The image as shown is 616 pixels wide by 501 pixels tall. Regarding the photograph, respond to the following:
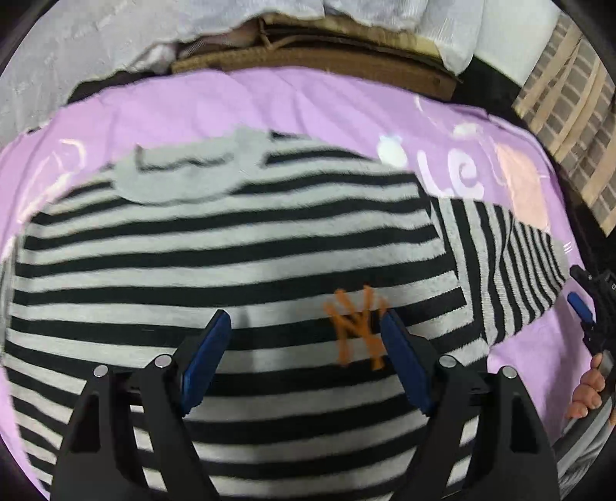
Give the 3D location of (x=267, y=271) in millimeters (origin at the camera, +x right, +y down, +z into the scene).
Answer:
(-24, 11, 150)

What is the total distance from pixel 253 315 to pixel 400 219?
12.9cm

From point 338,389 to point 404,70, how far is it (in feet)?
2.096

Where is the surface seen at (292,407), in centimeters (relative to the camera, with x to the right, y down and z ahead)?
(-0.7, 8.2, 10.7)

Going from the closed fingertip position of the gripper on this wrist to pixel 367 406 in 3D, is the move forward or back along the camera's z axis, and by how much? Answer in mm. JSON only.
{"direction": "back", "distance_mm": 20}

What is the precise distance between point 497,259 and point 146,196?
1.066ft

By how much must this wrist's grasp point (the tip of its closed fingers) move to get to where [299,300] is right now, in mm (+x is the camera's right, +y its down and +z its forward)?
(-3, -6, 12)

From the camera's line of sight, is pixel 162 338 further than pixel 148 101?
No

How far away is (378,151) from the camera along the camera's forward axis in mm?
209

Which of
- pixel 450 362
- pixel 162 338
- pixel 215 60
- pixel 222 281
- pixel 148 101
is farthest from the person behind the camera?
pixel 215 60

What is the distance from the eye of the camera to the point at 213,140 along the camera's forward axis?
0.639ft

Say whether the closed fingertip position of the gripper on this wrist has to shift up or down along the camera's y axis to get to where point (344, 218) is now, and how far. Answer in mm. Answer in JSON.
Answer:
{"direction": "up", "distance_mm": 60}

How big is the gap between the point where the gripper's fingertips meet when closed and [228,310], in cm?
4.6

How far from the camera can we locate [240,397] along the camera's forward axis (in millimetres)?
107

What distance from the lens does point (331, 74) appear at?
10.01 inches

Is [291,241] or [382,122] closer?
[291,241]

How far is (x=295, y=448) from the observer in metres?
0.094

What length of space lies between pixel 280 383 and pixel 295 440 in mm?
34

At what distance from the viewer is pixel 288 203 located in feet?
0.571

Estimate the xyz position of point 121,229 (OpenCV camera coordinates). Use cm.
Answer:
(-14.7, -1.8, 14.7)

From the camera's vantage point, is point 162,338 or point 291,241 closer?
point 162,338

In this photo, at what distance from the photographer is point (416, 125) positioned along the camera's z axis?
0.228 m

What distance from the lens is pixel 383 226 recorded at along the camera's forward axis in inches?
6.57

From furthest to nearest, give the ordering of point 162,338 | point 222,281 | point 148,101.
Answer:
point 148,101 → point 222,281 → point 162,338

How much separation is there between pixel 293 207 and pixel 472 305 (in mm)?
158

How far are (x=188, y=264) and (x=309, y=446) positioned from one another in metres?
0.135

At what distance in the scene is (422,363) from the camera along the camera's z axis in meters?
0.071
